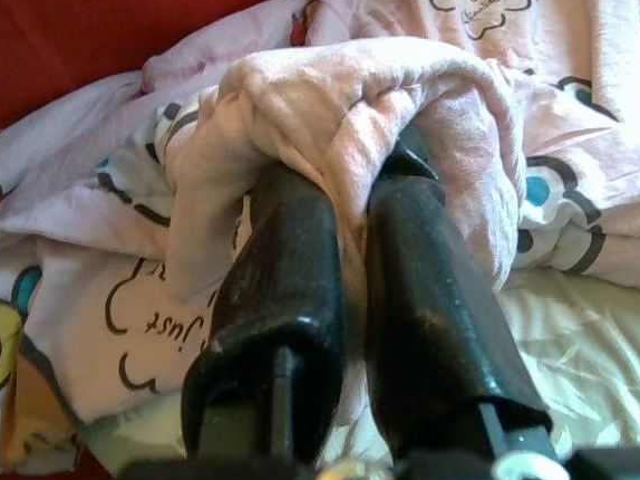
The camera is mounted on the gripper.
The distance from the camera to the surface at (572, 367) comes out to 33 centimeters.
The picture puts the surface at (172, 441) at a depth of 33 centimeters.
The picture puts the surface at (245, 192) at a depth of 9 centimeters.
